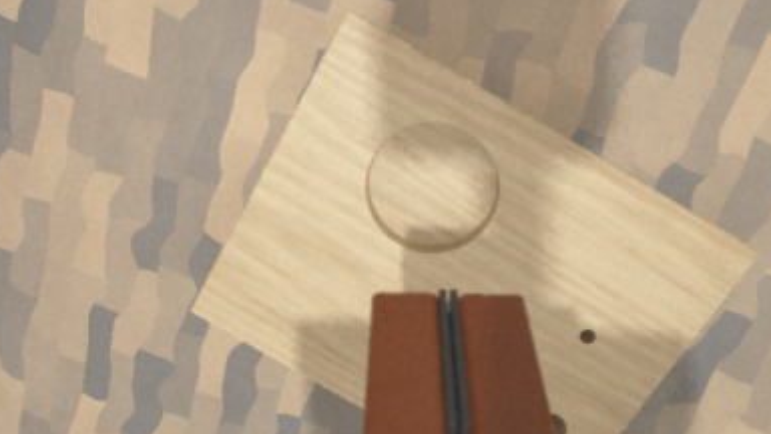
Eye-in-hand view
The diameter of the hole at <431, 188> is 0.040 meters.
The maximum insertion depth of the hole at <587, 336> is 0.009 meters.
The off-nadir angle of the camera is 15 deg.
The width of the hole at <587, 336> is 0.005 meters.
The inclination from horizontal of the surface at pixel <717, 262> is 0 deg.
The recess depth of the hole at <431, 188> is 0.009 meters.
